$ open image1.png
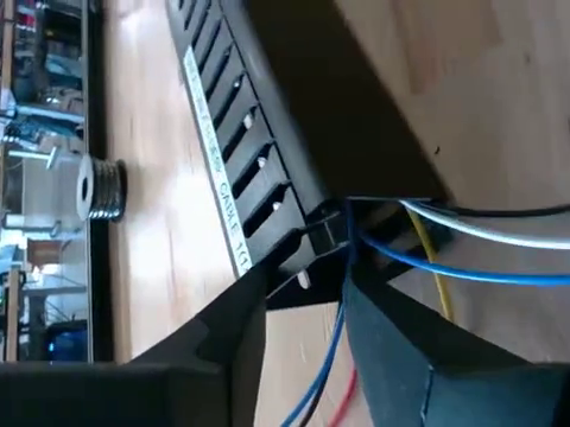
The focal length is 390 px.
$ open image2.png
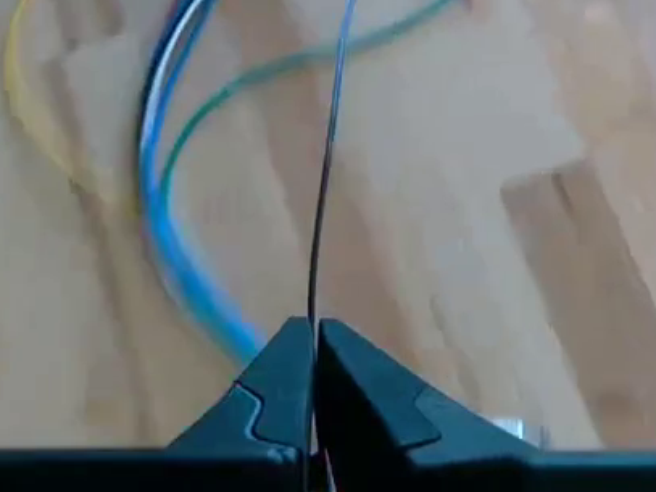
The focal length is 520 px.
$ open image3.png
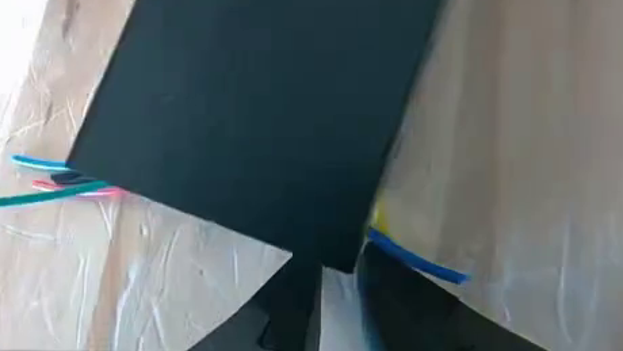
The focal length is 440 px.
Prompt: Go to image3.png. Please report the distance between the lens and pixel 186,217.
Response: Approximately 4.8 in

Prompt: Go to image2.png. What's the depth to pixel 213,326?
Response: Approximately 8.3 in

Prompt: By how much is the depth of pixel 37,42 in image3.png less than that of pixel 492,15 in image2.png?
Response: 4.2 in

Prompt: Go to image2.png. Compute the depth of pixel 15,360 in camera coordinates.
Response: Approximately 8.0 in

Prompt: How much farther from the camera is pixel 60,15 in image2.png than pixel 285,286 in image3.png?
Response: 6.0 in

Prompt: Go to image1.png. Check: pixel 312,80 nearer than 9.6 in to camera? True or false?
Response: True

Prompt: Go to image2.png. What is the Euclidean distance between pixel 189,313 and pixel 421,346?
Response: Approximately 3.8 in

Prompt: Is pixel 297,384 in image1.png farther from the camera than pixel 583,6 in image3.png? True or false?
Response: True

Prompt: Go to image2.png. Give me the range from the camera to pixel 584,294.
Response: Approximately 8.9 in

